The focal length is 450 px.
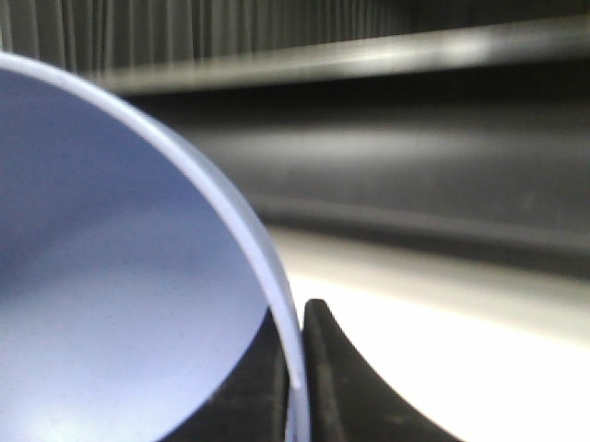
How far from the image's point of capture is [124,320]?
0.490 ft

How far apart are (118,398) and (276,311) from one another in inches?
3.59

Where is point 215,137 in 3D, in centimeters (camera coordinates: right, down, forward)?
(-7.4, -6.6, 40.2)

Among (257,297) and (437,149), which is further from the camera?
(437,149)

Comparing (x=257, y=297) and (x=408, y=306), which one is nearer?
(x=257, y=297)

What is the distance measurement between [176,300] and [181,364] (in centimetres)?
2.1

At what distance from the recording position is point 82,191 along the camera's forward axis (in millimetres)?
141

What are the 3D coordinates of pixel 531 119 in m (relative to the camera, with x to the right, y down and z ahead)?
(0.142, -0.056, 0.278)

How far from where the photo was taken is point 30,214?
0.14 metres

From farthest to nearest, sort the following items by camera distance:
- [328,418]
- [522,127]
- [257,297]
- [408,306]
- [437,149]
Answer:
[408,306], [437,149], [522,127], [257,297], [328,418]

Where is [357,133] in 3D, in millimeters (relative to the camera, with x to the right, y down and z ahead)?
(43, -58, 333)

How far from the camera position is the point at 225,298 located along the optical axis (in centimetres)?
14.2

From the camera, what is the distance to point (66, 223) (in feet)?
0.48

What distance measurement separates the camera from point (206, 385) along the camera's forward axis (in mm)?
146

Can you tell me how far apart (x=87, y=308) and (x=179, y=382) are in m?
0.04

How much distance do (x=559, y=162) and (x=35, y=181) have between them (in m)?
0.27

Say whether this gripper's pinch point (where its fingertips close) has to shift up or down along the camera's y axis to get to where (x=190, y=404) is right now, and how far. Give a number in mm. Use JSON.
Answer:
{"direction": "down", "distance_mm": 30}

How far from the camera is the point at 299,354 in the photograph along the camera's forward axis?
0.09m

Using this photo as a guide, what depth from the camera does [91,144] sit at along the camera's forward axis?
12.7 cm

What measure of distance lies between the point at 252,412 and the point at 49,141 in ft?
0.33

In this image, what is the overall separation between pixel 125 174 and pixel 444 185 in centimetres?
21.5

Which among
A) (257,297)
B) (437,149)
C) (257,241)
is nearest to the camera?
(257,241)

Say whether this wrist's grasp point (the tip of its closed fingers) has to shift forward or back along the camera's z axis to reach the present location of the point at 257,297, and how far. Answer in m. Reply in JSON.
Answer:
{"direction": "forward", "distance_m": 0.020}

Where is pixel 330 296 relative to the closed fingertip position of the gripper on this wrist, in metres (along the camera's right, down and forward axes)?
(0.027, 0.041, 0.267)

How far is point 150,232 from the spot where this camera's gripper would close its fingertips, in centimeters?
6.0

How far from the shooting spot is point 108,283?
0.490 feet
